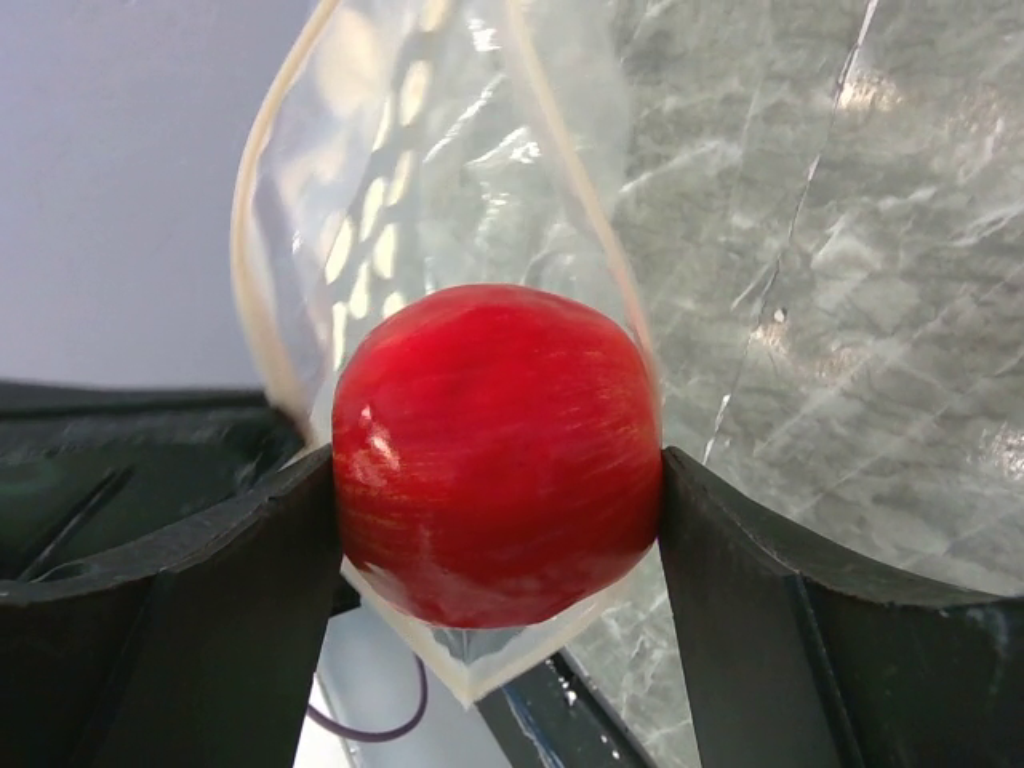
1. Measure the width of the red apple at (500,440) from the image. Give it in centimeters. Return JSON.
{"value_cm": 6.6}
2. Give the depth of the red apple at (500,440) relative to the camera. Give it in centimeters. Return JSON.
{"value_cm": 11.4}
